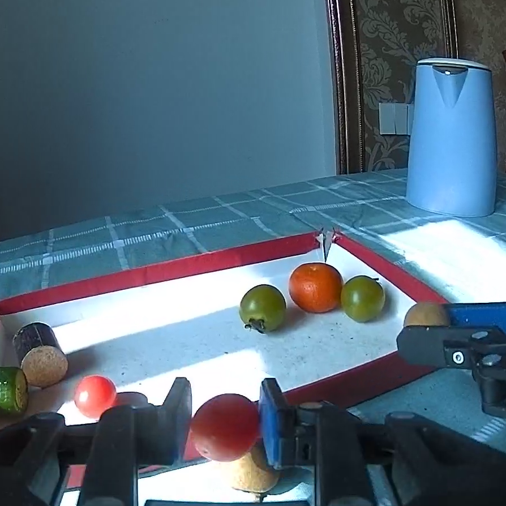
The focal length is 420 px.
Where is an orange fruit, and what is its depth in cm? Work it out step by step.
Pixel: (316, 284)
Edge pixels: (288, 287), (342, 287)
Size in the image = 342 - 288 = 54 px
Real size: about 4.3 cm
Depth = focal length * real size / size in the image = 420 * 4.3 / 54 = 33.4 cm
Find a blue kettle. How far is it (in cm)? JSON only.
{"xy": [454, 128], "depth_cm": 51.3}
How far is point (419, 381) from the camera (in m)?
0.248
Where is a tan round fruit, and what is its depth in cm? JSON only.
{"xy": [423, 314], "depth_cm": 18.9}
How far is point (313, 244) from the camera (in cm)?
41.0
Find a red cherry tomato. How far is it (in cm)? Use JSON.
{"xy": [224, 427], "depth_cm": 14.1}
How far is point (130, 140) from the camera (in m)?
1.126
